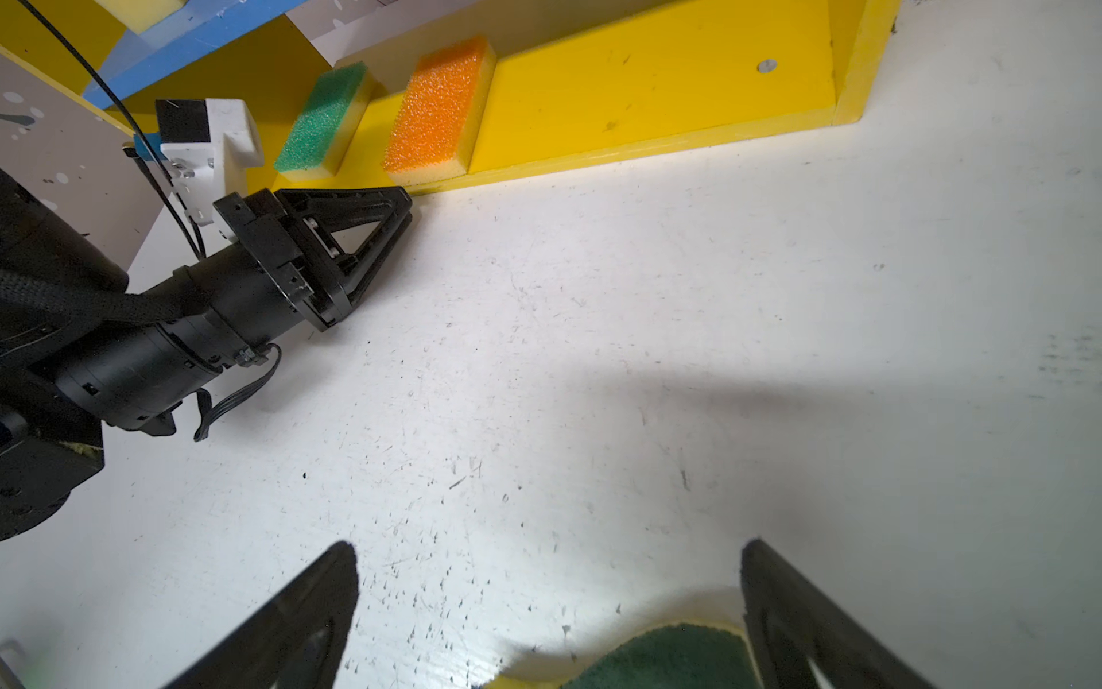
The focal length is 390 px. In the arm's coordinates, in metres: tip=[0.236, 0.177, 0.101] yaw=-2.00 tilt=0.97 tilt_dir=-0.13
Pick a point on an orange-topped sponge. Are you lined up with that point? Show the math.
Orange-topped sponge: pixel (434, 132)
Where the gripper would land, going straight down: (627, 546)
Offset right in the image ~ -0.115 m
Offset up in the image ~ 0.260 m
Image right, in the arm's axes = (cos(yaw), sin(yaw)) = (cos(-2.00), sin(-2.00)) = (-0.416, -0.909)
Image up, in the arm's axes = (-sin(yaw), cos(yaw)) = (0.909, -0.416)
Move = offset right * image right + offset up * image up = -0.115 * (-0.416, -0.909) + 0.260 * (0.909, -0.416) = (0.284, -0.004) m
Target = tip + move = (0.236, 0.177) + (0.284, -0.004) = (0.520, 0.173) m
Length of the move = sqrt(0.284**2 + (-0.004)**2) = 0.284 m
Lined up (within 0.02 m)? 0.284 >= 0.02, so no
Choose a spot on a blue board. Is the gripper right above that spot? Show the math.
Blue board: pixel (197, 30)
Where the gripper would land, going straight down: (627, 546)
Offset right in the image ~ -0.185 m
Offset up in the image ~ 0.241 m
Image right, in the arm's axes = (cos(yaw), sin(yaw)) = (cos(-2.00), sin(-2.00)) = (-0.416, -0.909)
Image up, in the arm's axes = (-sin(yaw), cos(yaw)) = (0.909, -0.416)
Move = offset right * image right + offset up * image up = -0.185 * (-0.416, -0.909) + 0.241 * (0.909, -0.416) = (0.296, 0.068) m
Target = tip + move = (0.236, 0.177) + (0.296, 0.068) = (0.532, 0.245) m
Length of the move = sqrt(0.296**2 + 0.068**2) = 0.304 m
Lined up (within 0.02 m)? 0.304 >= 0.02, so no
